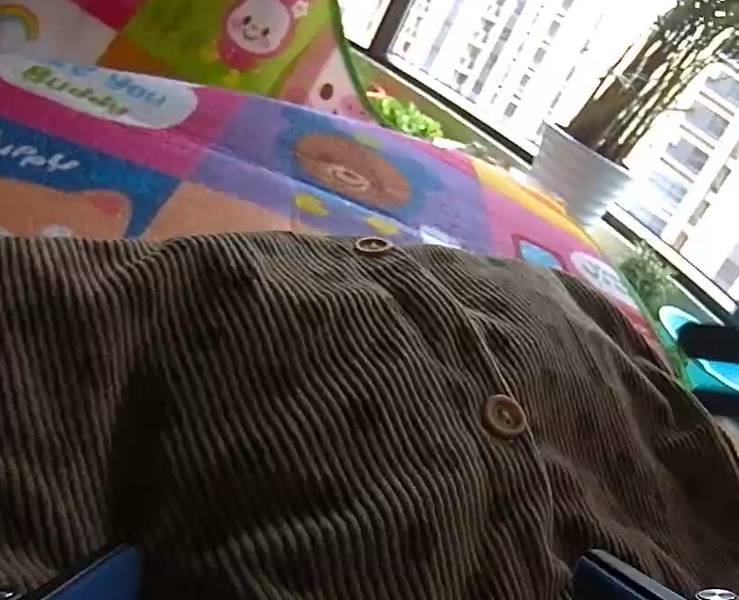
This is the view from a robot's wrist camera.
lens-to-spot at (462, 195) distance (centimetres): 50
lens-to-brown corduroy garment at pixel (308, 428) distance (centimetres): 16
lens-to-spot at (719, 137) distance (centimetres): 191
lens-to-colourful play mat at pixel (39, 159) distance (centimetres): 30
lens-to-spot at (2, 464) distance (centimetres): 13
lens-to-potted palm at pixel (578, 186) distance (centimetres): 186
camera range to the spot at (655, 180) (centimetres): 209
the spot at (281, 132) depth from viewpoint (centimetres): 44
